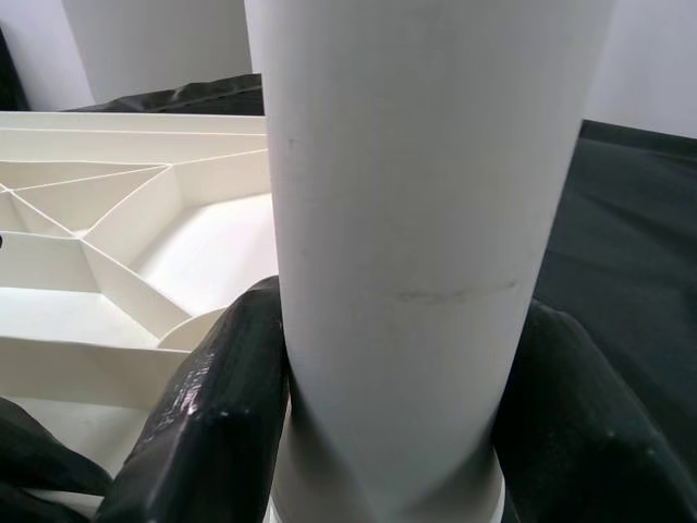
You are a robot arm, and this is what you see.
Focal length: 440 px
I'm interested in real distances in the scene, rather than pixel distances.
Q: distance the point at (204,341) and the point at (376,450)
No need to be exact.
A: 3 centimeters
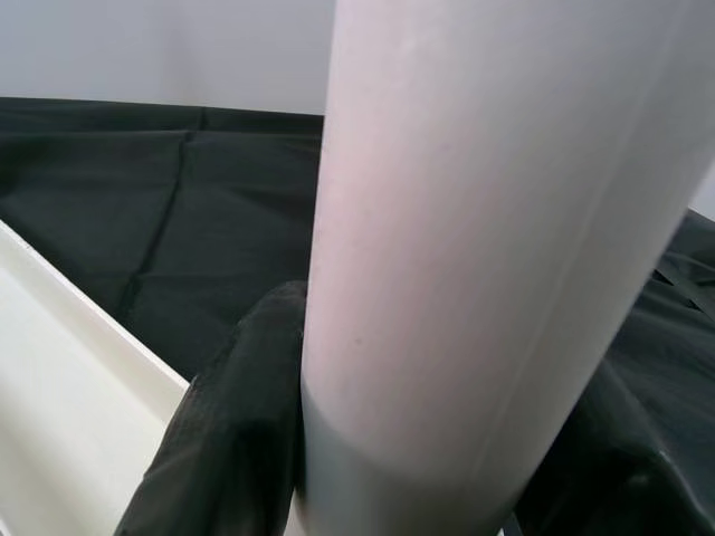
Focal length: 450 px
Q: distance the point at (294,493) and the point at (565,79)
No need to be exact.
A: 7 centimeters
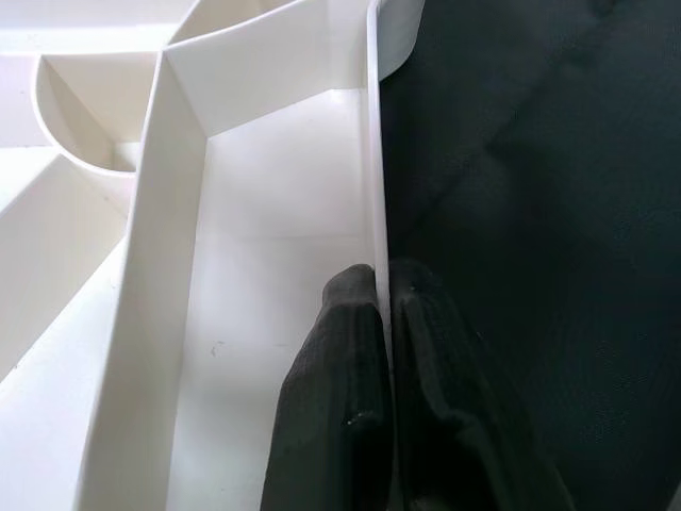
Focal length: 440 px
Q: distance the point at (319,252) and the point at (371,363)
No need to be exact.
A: 8 centimeters
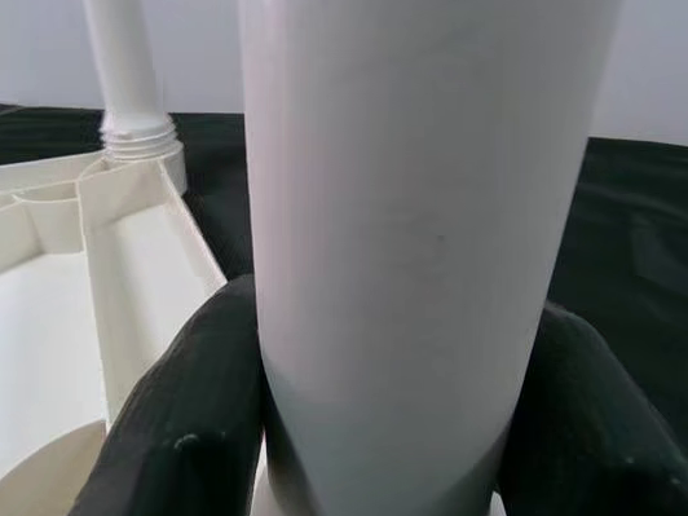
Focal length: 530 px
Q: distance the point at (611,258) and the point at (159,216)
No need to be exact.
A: 29 centimeters
